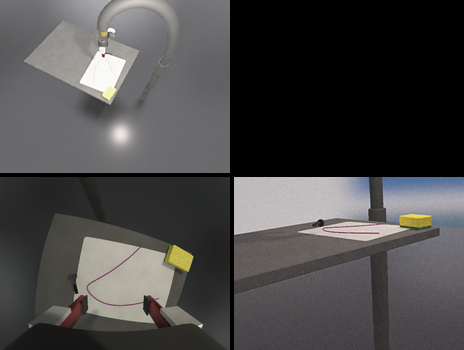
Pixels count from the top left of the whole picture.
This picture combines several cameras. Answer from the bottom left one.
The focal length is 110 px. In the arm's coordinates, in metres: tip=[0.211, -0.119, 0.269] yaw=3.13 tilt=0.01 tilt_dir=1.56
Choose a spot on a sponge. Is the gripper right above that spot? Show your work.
Sponge: at (178, 258)
Going straight down, the gripper lands at: (115, 279)
Gap right in the image ≈ 0.203 m
Gap up in the image ≈ 0.069 m
Image right, in the arm's axes = (cos(yaw), sin(yaw)) = (cos(3.13), sin(3.13)) = (-1.000, 0.012)
Image up, in the arm's axes = (-sin(yaw), cos(yaw)) = (-0.012, -1.000)
Move = gap right × image right + gap up × image up = 0.203 × (-1.000, 0.012) + 0.069 × (-0.012, -1.000) = (-0.204, -0.067) m
New position = tip + move = (0.211, -0.119) + (-0.204, -0.067) = (0.007, -0.186) m
Length of the move = √((-0.204)² + (-0.067)²) = 0.215 m
Lined up (within 0.02 m)? 0.215 ≥ 0.02, so no
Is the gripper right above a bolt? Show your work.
Bolt: at (74, 282)
Going straight down, the gripper lands at: (115, 279)
Gap right in the image ≈ -0.135 m
Gap up in the image ≈ -0.010 m
Image right, in the arm's axes = (cos(yaw), sin(yaw)) = (cos(3.13), sin(3.13)) = (-1.000, 0.012)
Image up, in the arm's axes = (-sin(yaw), cos(yaw)) = (-0.012, -1.000)
Move = gap right × image right + gap up × image up = -0.135 × (-1.000, 0.012) + (-0.010) × (-0.012, -1.000) = (0.135, 0.008) m
New position = tip + move = (0.211, -0.119) + (0.135, 0.008) = (0.346, -0.111) m
Length of the move = √(0.135² + 0.008²) = 0.135 m
Lined up (within 0.02 m)? 0.135 ≥ 0.02, so no
